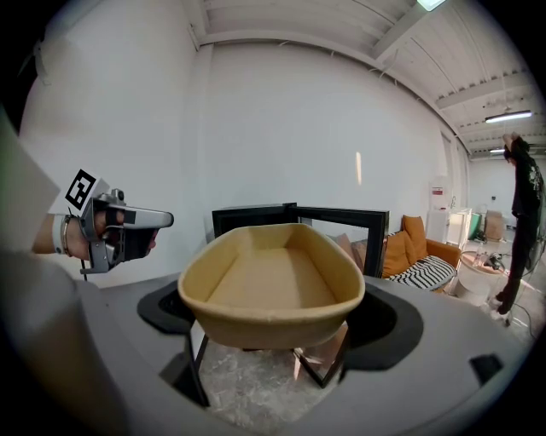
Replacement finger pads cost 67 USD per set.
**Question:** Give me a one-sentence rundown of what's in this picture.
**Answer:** A wide-angle view from a gripper holding a tan tub in a white-walled room, with a hand gripping a device on the left and a sofa and a person in dark clothes on the right.

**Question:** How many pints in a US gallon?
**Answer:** 8 pints

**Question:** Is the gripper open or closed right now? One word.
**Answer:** Closed

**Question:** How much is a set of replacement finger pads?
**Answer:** A set costs 67 USD.

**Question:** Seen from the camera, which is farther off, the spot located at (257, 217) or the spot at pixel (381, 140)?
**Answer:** spot at pixel (381, 140)

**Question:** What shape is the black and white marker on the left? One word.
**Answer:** Square

